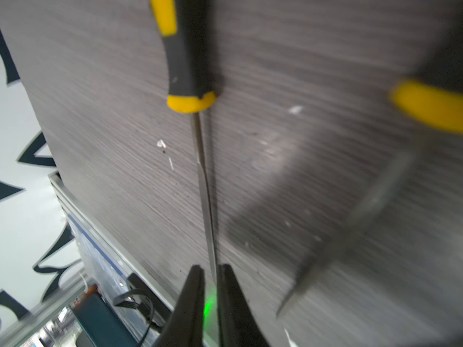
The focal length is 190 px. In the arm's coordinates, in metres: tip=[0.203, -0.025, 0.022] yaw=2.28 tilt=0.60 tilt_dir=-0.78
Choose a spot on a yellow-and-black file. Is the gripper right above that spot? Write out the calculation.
Yellow-and-black file: at (203, 186)
Where the gripper would land: (222, 253)
Offset right in the picture ~ -0.009 m
Offset up in the picture ~ 0.040 m
Picture right, in the arm's axes = (cos(yaw), sin(yaw)) = (cos(2.28), sin(2.28)) = (-0.651, 0.759)
Picture up, in the arm's axes = (-sin(yaw), cos(yaw)) = (-0.759, -0.651)
Move = offset right * picture right + offset up * picture up = -0.009 * (-0.651, 0.759) + 0.040 * (-0.759, -0.651) = (-0.025, -0.033) m
Target = tip + move = (0.203, -0.025) + (-0.025, -0.033) = (0.178, -0.058) m
Distance to move = sqrt((-0.025)**2 + (-0.033)**2) = 0.041 m
Lined up (within 0.02 m)? 0.041 >= 0.02, so no
